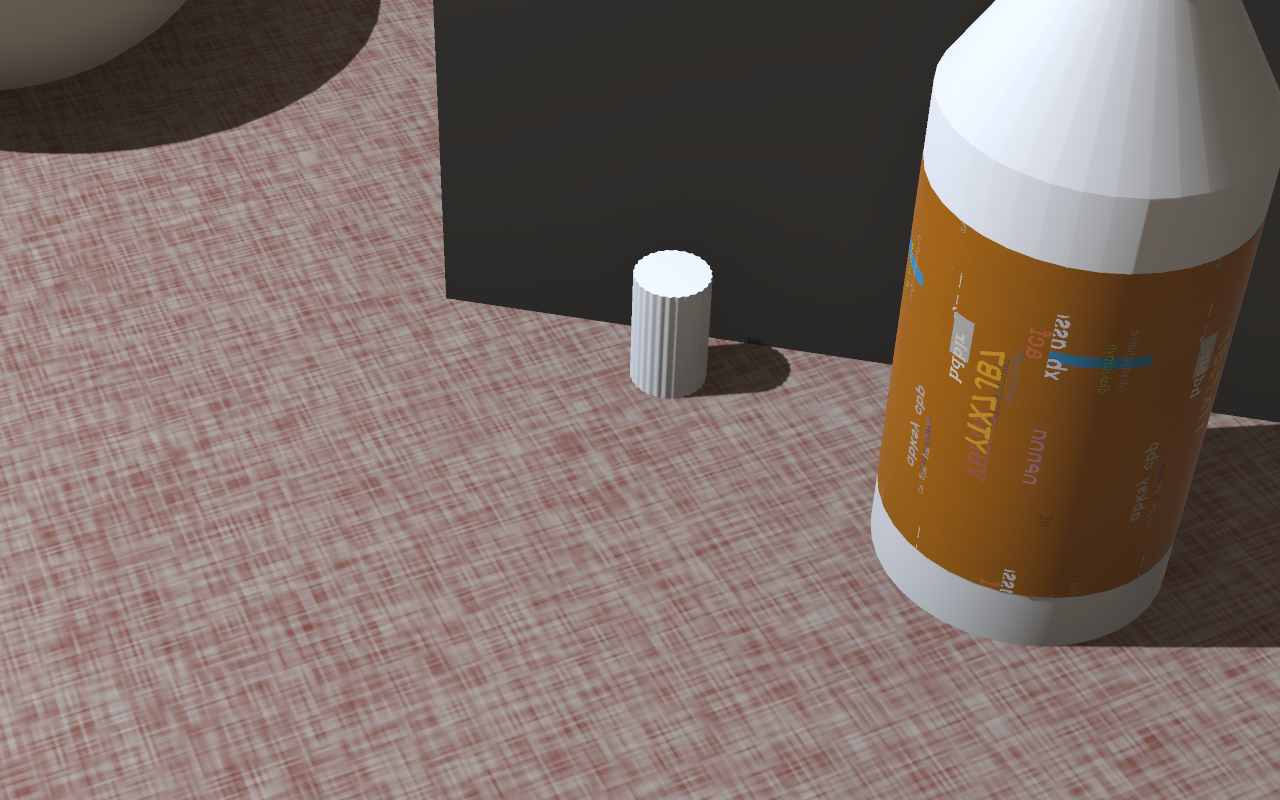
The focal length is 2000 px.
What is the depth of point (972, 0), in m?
0.43
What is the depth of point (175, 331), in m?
0.50
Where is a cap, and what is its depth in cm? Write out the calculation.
Pixel: (670, 323)
Opposite edges: (667, 397), (674, 250)
Size in pixels = sqrt((674 - 667)^2 + (397 - 250)^2) = 147 px
Actual size ≈ 3.6 cm
Depth = focal length * actual size / size in pixels = 2000 * 3.6 / 147 = 49.0 cm
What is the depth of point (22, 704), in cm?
40.8
